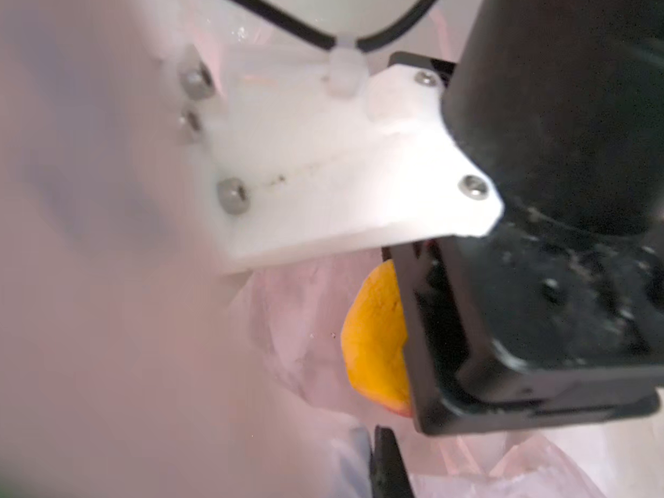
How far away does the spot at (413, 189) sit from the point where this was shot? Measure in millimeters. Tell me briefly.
The distance between the lens and the spot at (413, 189) is 75 mm.
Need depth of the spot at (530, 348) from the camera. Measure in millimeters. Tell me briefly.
Looking through the camera, the spot at (530, 348) is about 56 mm away.
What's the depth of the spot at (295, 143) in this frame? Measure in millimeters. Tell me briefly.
From where the picture was taken, the spot at (295, 143) is about 86 mm away.
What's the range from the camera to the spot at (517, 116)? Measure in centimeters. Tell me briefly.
Looking through the camera, the spot at (517, 116) is about 6.5 cm away.
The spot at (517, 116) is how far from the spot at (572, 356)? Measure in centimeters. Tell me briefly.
Measured in 3D, the distance from the spot at (572, 356) to the spot at (517, 116) is 4.2 cm.
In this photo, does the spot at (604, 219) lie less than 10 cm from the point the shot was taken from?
yep
